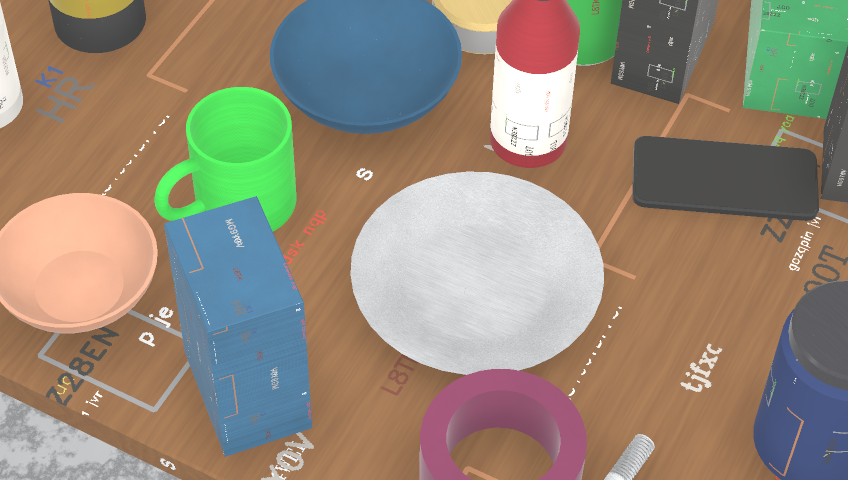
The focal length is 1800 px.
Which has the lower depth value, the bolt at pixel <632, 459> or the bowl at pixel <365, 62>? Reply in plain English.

From the camera's viewpoint, the closer of the bolt at pixel <632, 459> and the bowl at pixel <365, 62> is the bolt.

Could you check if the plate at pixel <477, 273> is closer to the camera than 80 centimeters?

No.

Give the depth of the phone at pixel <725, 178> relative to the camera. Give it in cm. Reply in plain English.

The photo places the phone at pixel <725, 178> at a depth of 139 centimeters.

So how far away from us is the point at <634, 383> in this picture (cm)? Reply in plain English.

From the viewpoint of this photo, the point at <634, 383> is 128 centimeters away.

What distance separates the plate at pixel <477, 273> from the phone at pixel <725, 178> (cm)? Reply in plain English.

The segment joining the plate at pixel <477, 273> and the phone at pixel <725, 178> has a length of 21 centimeters.

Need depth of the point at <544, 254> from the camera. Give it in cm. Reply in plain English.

The camera's distance to the point at <544, 254> comes out to 134 centimeters.

